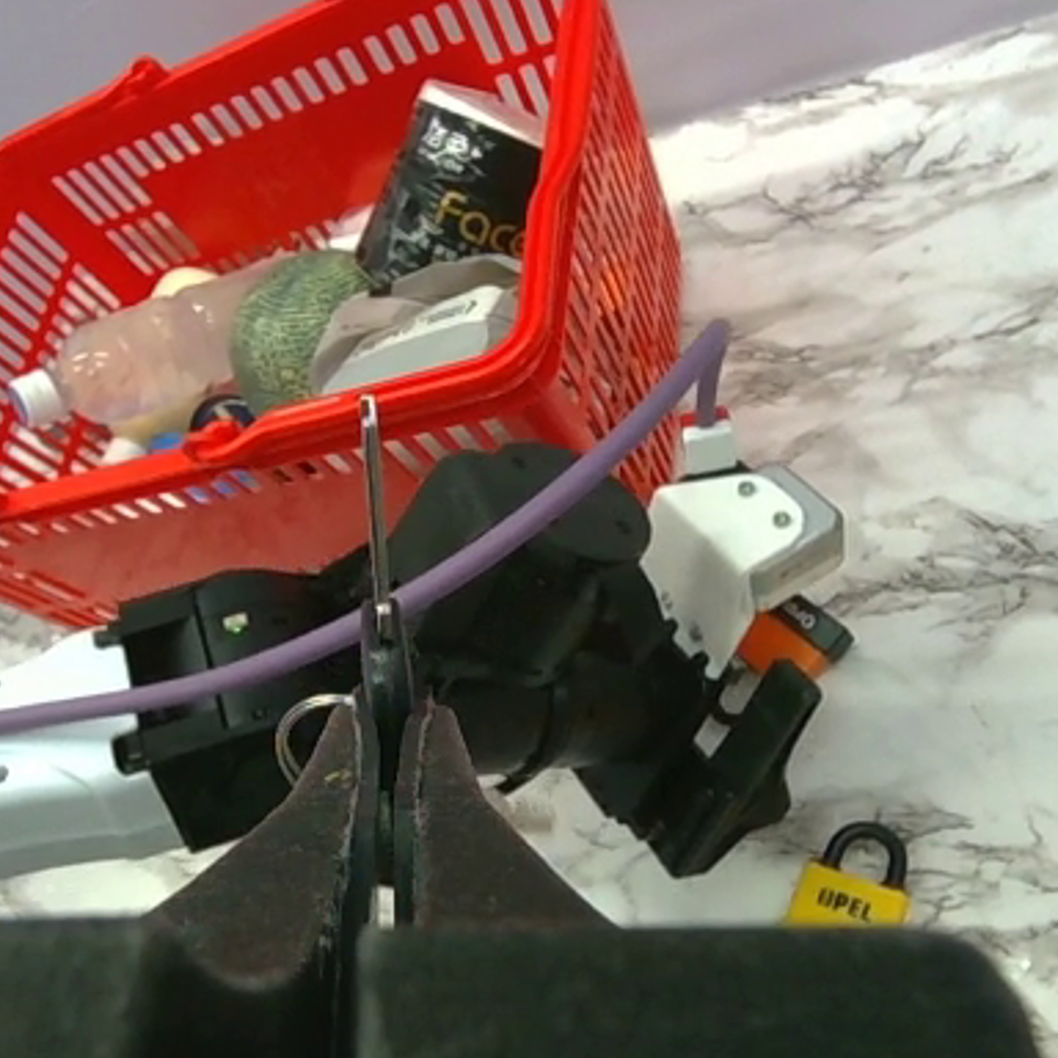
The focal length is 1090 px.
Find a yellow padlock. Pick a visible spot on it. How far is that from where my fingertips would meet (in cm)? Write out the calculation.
Where the fingertips would meet: pixel (401, 730), depth ≈ 14.9 cm
Yellow padlock: pixel (833, 896), depth ≈ 44.7 cm
Ahead = object depth - fingertip depth = 44.7 - 14.9 = 29.8 cm
Right of the fingertips ≈ 16.7 cm
Down from the fingertips ≈ 10.9 cm
Straight-line distance = √(ahead² + right² + down²) = √(29.8² + 16.7² + 10.9²) = 35.9 cm
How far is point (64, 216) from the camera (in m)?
0.74
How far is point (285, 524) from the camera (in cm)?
52.1
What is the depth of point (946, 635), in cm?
50.2
